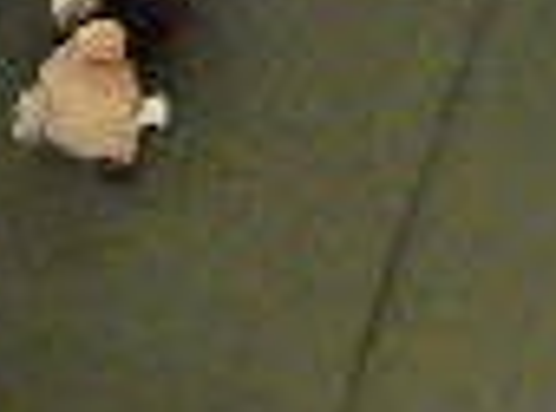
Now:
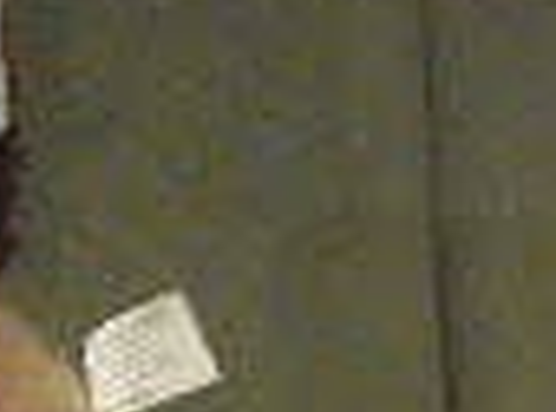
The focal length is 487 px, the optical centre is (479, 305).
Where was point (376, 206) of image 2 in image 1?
[374, 172]
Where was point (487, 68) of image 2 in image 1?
[493, 118]
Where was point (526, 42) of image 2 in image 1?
[532, 112]
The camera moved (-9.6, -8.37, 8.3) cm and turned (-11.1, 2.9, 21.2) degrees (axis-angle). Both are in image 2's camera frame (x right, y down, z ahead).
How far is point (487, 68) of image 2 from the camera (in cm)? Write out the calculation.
Same point in image 1: (493, 118)
Lens distortion: too large to triangulate
Depth ≈ 32.8 cm
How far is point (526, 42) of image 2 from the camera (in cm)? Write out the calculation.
Same point in image 1: (532, 112)
Lens distortion: too large to triangulate
Depth ≈ 34.5 cm
